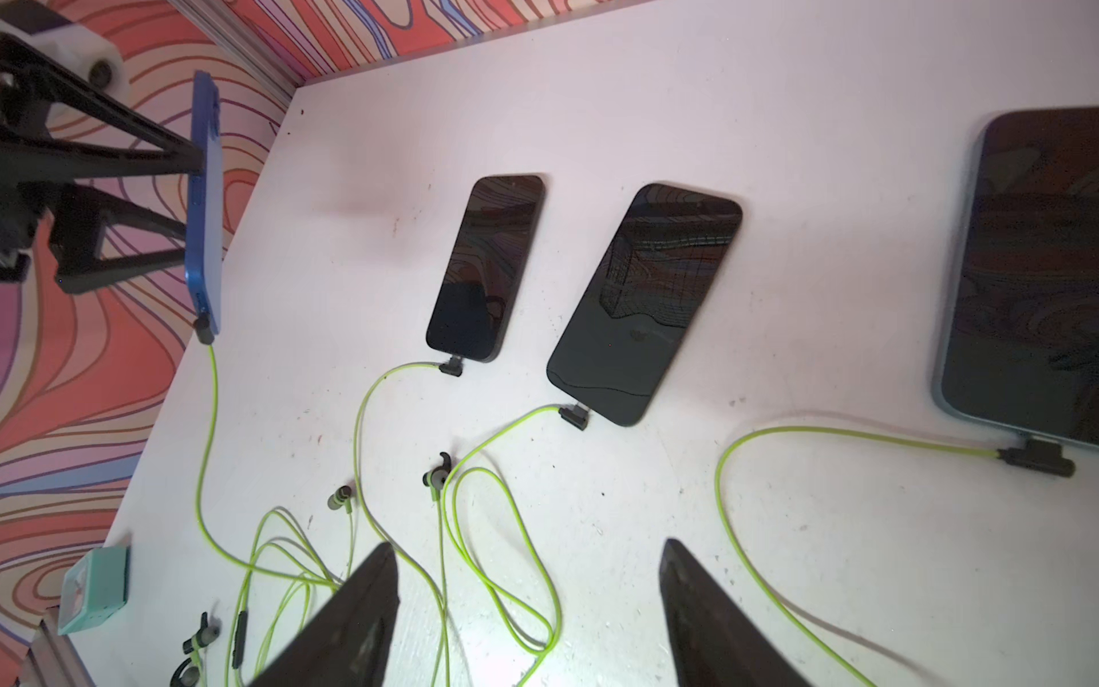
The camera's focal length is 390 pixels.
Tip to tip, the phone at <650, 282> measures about 151 mm.
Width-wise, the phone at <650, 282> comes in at 71 mm.
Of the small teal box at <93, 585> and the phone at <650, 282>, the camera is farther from the small teal box.
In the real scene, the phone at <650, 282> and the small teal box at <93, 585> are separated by 606 mm, point to point.
